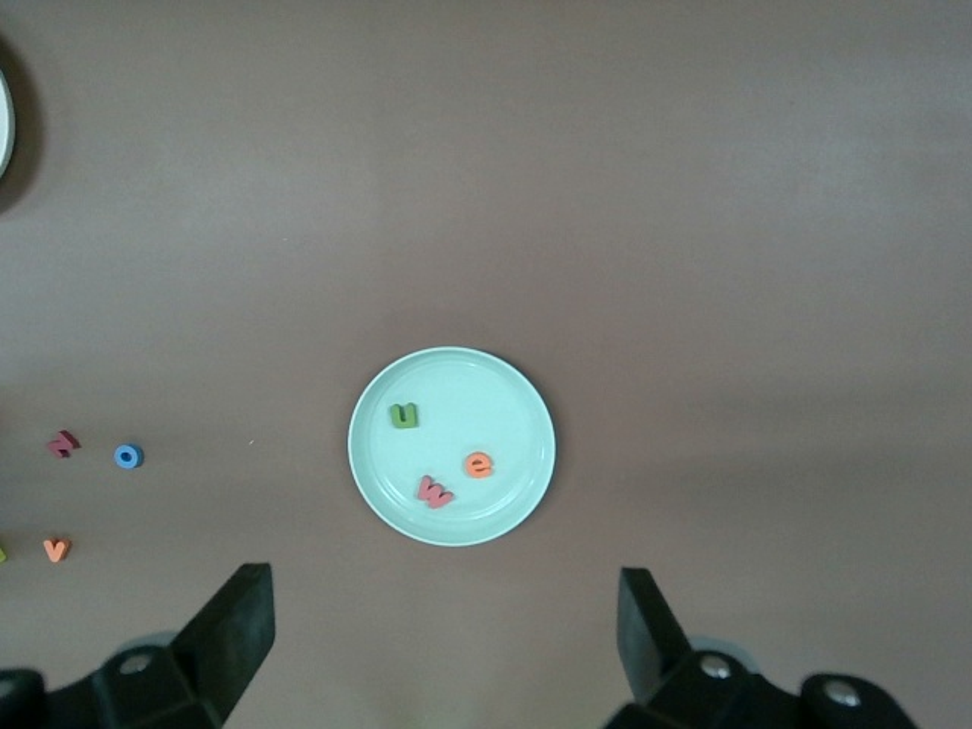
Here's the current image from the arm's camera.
the round mint-green plate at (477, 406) distance (gripper tips) (centimeters):
41
